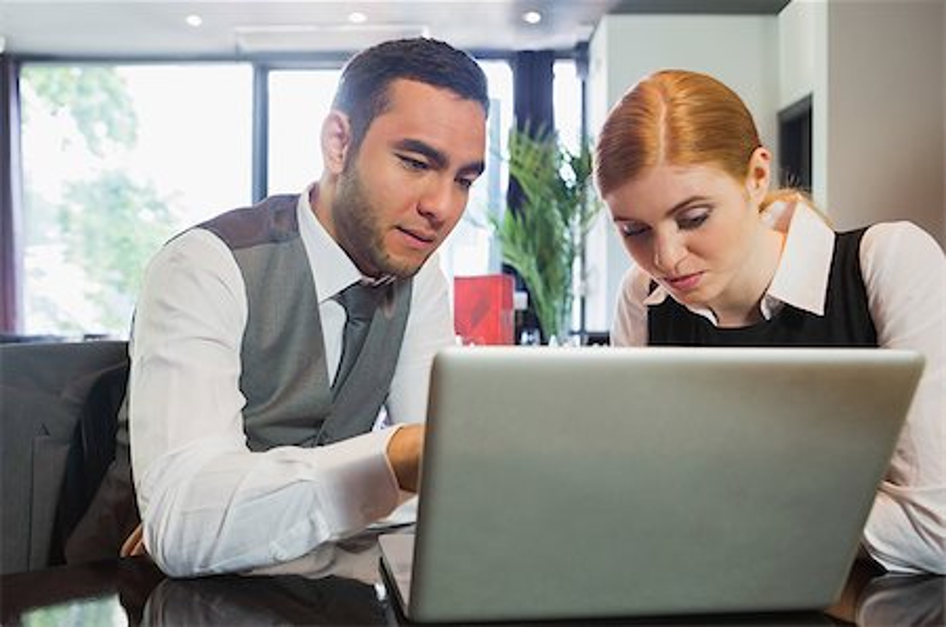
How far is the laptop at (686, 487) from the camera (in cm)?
64.7
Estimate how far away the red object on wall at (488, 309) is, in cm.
156.9
